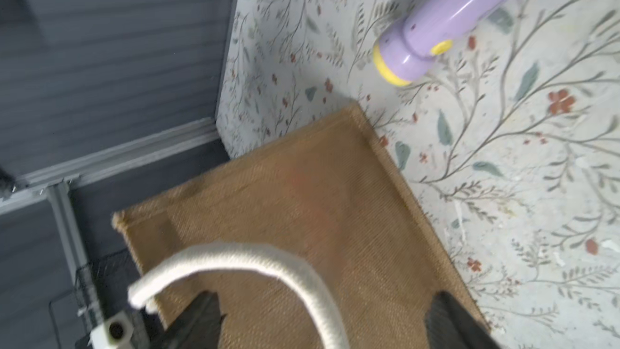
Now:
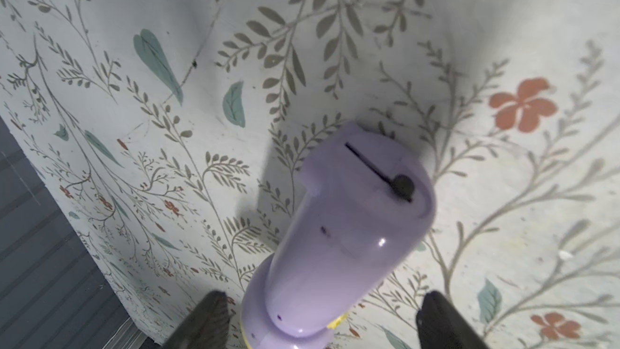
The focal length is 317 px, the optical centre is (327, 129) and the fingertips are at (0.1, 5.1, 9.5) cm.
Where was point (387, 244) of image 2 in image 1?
out of view
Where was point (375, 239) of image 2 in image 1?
out of view
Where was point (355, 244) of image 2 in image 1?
out of view
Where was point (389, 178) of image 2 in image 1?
out of view
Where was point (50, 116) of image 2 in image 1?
out of view
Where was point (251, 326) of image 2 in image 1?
[389, 38]
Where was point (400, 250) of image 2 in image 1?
out of view
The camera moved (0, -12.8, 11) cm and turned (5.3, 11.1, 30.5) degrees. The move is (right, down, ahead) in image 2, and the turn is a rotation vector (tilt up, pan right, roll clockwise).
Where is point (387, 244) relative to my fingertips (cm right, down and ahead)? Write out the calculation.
Match in image 1: out of view, so can't triangulate
Depth by eye ≈ 8.3 cm
Right of the camera ≈ 1.6 cm
Down from the camera ≈ 2.8 cm
Offset = (right, down, depth) - fingertips = (1.6, 2.8, 8.3) - (0.1, 5.1, 9.5) = (1.5, -2.3, -1.2) cm
Would the fingertips close on that exact spot? no
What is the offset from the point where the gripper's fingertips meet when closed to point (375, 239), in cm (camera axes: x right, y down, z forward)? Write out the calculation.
Match in image 1: out of view, so can't triangulate
Depth by eye ≈ 8.2 cm
Right of the camera ≈ 1.3 cm
Down from the camera ≈ 2.7 cm
Offset = (right, down, depth) - fingertips = (1.3, 2.7, 8.2) - (0.1, 5.1, 9.5) = (1.2, -2.4, -1.3) cm
Would the fingertips close on that exact spot? no
